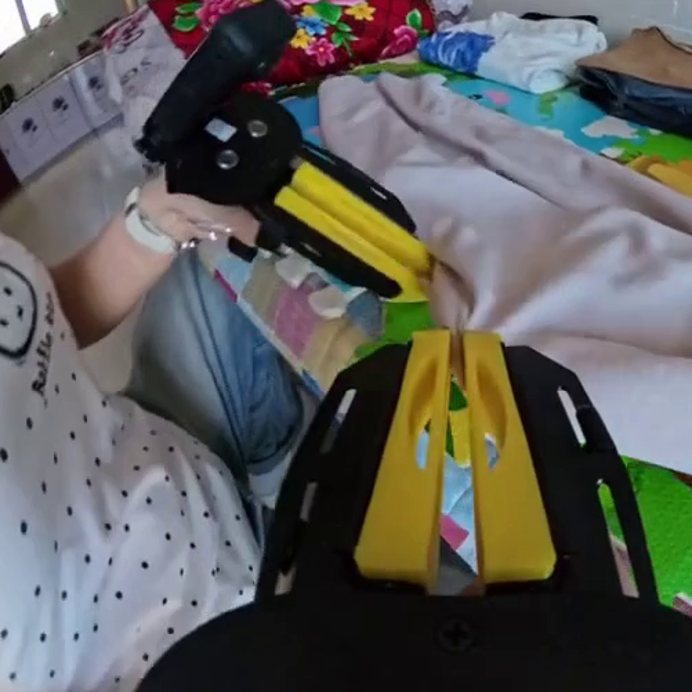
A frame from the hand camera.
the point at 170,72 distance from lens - 24 in
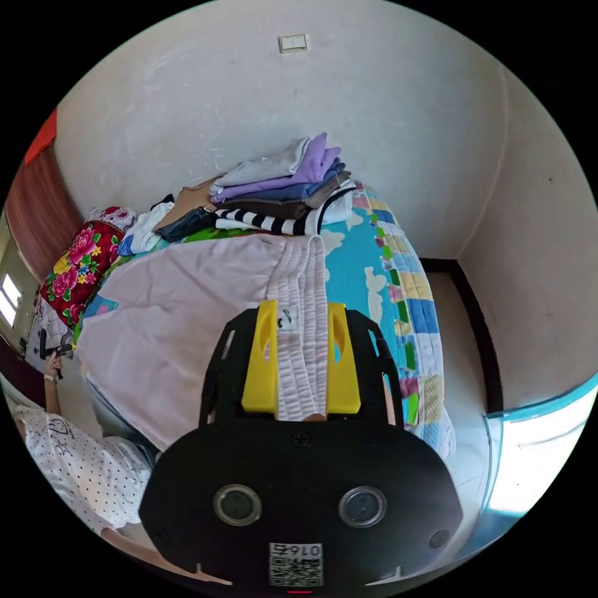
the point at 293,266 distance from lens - 12 in
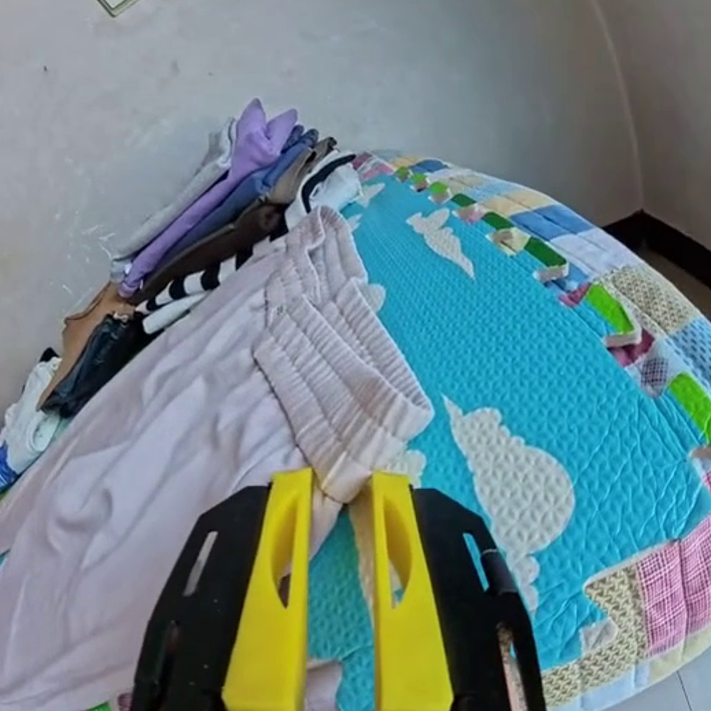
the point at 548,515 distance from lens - 5 in
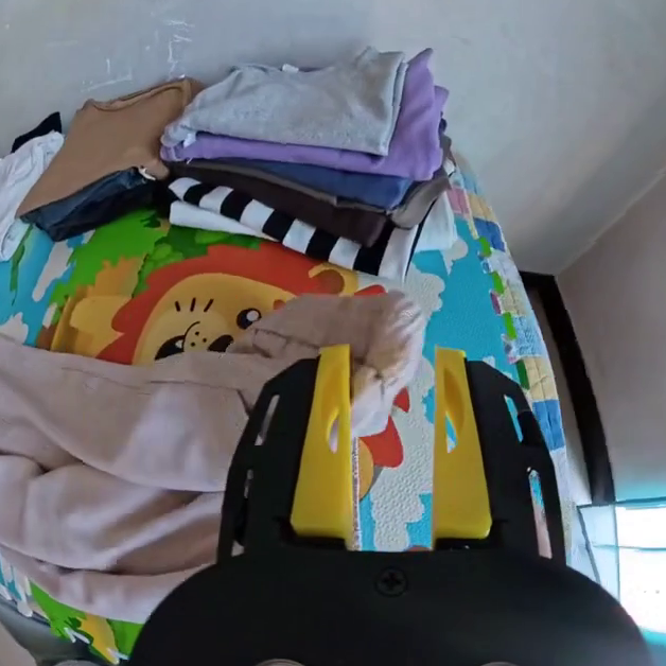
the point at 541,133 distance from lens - 20 in
